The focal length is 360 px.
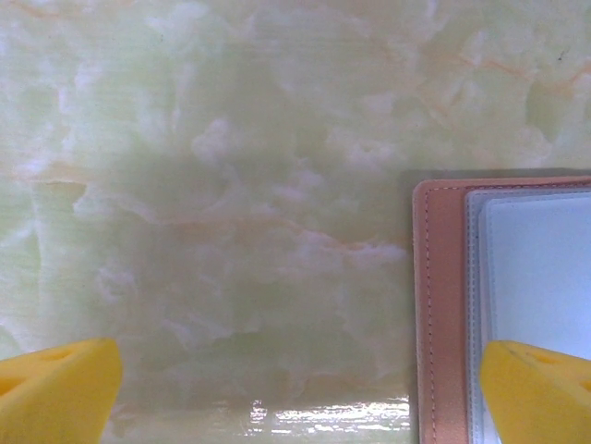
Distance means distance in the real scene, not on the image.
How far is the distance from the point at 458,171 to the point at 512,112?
2.8 centimetres

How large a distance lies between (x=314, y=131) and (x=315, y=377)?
0.258 ft

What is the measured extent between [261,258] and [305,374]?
3.9cm

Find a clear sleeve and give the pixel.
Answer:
[540,277]

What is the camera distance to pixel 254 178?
0.12 meters

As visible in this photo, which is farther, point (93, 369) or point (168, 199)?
point (168, 199)

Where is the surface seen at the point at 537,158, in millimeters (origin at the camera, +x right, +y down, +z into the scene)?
(82, -21, 121)

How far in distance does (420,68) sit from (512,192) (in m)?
0.05

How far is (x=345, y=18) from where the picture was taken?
11.8cm

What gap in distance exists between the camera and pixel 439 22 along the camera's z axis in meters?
0.12

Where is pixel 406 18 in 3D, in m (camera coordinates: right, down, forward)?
(0.037, -0.067, 0.119)

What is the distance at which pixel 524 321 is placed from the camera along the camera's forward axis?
11.6 cm

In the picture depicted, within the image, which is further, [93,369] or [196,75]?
[196,75]

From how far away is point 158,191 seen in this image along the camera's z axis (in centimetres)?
11.3

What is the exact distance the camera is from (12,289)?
110 millimetres

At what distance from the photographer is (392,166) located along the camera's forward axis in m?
0.12

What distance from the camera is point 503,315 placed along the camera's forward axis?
0.380ft
